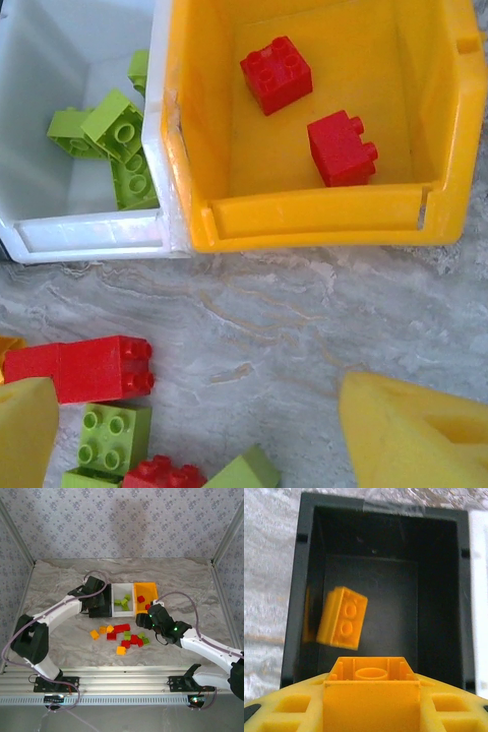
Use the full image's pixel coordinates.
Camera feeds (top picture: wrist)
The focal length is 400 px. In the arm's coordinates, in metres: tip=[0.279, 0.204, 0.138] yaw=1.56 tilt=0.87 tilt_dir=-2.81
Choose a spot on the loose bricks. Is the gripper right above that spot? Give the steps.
Loose bricks: at (90, 368)
Where the gripper would land: (289, 391)
Offset right in the picture ≈ -0.095 m
Offset up in the picture ≈ 0.013 m
Picture right, in the arm's axes = (cos(yaw), sin(yaw)) = (cos(1.56), sin(1.56)) = (0.011, 1.000)
Picture up, in the arm's axes = (-sin(yaw), cos(yaw)) = (-1.000, 0.011)
Move = offset right · picture right + offset up · picture up = -0.095 · (0.011, 1.000) + 0.013 · (-1.000, 0.011) = (-0.014, -0.095) m
Goal = tip + move = (0.279, 0.204) + (-0.014, -0.095) = (0.265, 0.109) m
Length of the move = √((-0.014)² + (-0.095)²) = 0.096 m
Lined up (within 0.02 m)? 0.096 ≥ 0.02, so no
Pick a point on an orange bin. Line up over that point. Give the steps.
Orange bin: at (315, 215)
Where the gripper would land: (289, 391)
Offset right in the picture ≈ 0.027 m
Offset up in the picture ≈ 0.074 m
Picture right, in the arm's axes = (cos(yaw), sin(yaw)) = (cos(1.56), sin(1.56)) = (0.011, 1.000)
Picture up, in the arm's axes = (-sin(yaw), cos(yaw)) = (-1.000, 0.011)
Move = offset right · picture right + offset up · picture up = 0.027 · (0.011, 1.000) + 0.074 · (-1.000, 0.011) = (-0.074, 0.028) m
Goal = tip + move = (0.279, 0.204) + (-0.074, 0.028) = (0.205, 0.232) m
Length of the move = √((-0.074)² + 0.028²) = 0.079 m
Lined up to begin with (within 0.02 m)? 0.079 ≥ 0.02, so no
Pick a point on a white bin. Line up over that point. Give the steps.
White bin: at (86, 236)
Where the gripper would land: (289, 391)
Offset right in the picture ≈ -0.096 m
Offset up in the picture ≈ 0.084 m
Picture right, in the arm's axes = (cos(yaw), sin(yaw)) = (cos(1.56), sin(1.56)) = (0.011, 1.000)
Picture up, in the arm's axes = (-sin(yaw), cos(yaw)) = (-1.000, 0.011)
Move = offset right · picture right + offset up · picture up = -0.096 · (0.011, 1.000) + 0.084 · (-1.000, 0.011) = (-0.085, -0.095) m
Goal = tip + move = (0.279, 0.204) + (-0.085, -0.095) = (0.194, 0.109) m
Length of the move = √((-0.085)² + (-0.095)²) = 0.127 m
Lined up to begin with (within 0.02 m)? 0.127 ≥ 0.02, so no
